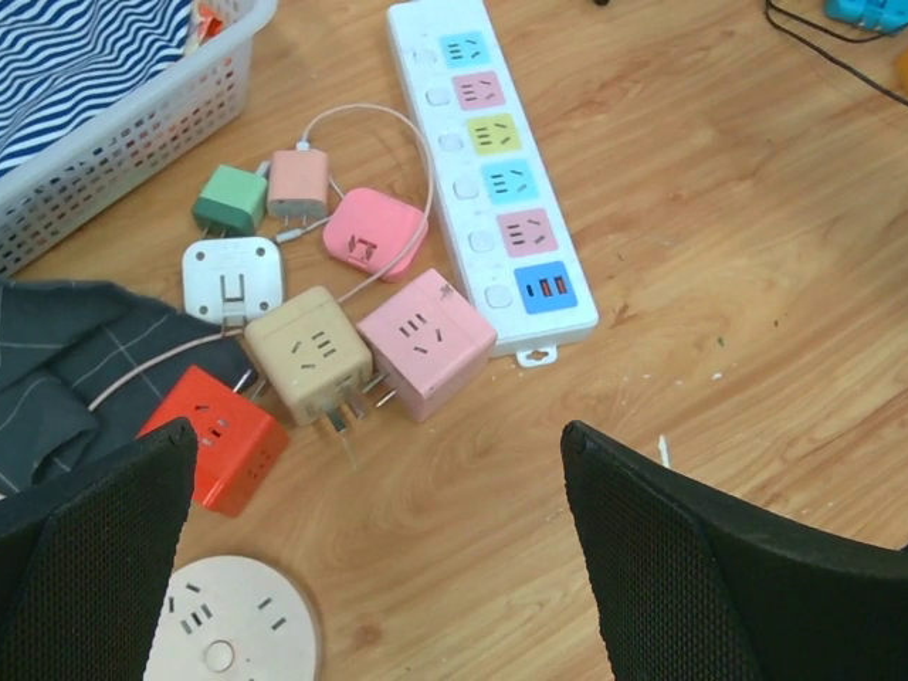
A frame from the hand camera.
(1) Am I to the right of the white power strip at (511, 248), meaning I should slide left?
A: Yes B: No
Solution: B
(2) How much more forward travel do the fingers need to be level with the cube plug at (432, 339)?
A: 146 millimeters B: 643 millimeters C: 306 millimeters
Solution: A
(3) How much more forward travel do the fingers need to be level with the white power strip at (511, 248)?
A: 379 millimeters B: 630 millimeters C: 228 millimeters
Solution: C
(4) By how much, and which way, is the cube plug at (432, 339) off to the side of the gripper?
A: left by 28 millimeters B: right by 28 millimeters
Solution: B
